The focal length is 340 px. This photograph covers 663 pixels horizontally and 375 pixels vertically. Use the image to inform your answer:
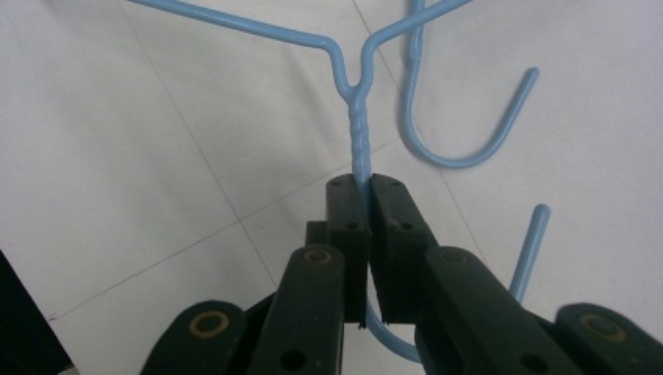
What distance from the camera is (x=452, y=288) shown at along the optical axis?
6.1 centimetres

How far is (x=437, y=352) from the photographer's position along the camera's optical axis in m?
0.065

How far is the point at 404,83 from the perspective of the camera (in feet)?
0.495

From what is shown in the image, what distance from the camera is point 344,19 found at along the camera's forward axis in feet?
0.484

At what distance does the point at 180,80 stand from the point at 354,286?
0.126 m

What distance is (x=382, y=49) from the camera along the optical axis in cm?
14.9

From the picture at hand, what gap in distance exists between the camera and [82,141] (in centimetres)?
15.4

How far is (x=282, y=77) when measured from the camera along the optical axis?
0.494 ft

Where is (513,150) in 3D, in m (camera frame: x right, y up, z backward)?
(0.083, 0.017, -0.154)

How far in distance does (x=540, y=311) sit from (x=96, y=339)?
216mm

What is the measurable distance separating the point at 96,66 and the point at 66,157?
0.044 metres

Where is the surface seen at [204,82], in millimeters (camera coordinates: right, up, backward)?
(-56, 48, -151)

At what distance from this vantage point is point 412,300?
0.075 meters
